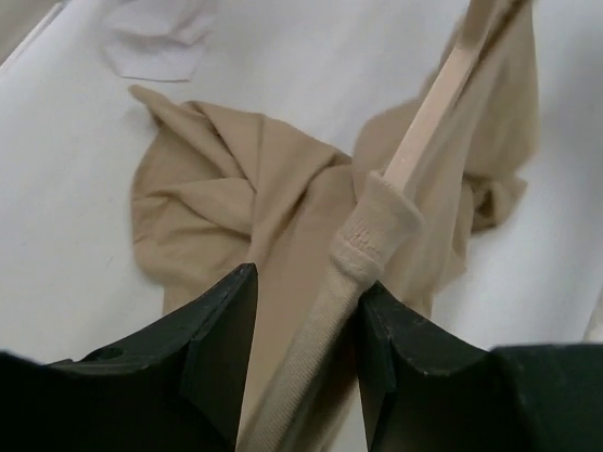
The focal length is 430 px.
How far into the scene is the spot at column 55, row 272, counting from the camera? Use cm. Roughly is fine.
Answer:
43 centimetres
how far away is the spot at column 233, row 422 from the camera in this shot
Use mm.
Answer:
109 millimetres
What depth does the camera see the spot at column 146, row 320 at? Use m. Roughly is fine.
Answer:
0.41 metres
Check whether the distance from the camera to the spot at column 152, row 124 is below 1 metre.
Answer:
yes
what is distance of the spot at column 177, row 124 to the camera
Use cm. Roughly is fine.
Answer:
44 centimetres
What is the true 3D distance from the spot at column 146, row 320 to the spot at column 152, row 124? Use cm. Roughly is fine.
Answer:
22 centimetres
